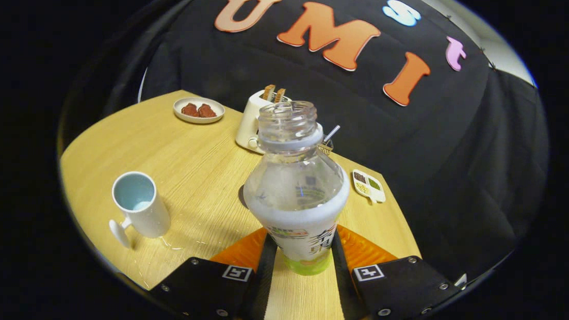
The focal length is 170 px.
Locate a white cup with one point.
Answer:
(140, 209)

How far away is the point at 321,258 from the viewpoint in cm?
12.7

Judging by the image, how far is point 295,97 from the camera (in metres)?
0.647

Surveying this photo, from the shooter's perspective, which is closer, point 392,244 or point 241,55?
point 392,244

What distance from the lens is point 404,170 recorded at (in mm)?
714

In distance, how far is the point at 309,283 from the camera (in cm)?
21.8

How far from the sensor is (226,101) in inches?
28.23

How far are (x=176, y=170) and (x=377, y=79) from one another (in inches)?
29.84

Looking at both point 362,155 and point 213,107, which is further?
point 362,155

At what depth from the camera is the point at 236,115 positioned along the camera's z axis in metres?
0.692

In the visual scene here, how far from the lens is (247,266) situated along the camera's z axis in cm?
8.3

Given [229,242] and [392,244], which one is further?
[392,244]

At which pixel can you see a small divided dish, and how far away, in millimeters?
[368, 186], 542 millimeters

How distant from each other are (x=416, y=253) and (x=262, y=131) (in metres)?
0.592

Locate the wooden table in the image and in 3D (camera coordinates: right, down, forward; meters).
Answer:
(197,165), at (-0.215, 0.017, 0.377)

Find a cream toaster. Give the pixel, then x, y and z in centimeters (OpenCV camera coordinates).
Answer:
[250,122], at (-9.1, -11.2, 42.6)

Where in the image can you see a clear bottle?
(298, 181)

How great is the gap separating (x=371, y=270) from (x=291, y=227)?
0.054 m

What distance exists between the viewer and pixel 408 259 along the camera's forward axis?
0.061m

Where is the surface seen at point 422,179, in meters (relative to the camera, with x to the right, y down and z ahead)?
(0.763, 0.134, 0.712)

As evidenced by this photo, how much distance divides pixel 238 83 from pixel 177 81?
1.337 ft

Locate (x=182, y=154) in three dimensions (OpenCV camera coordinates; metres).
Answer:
(-0.268, -0.016, 0.387)

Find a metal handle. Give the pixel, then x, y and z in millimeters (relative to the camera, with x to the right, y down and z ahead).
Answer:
(331, 133), at (161, -104, 564)
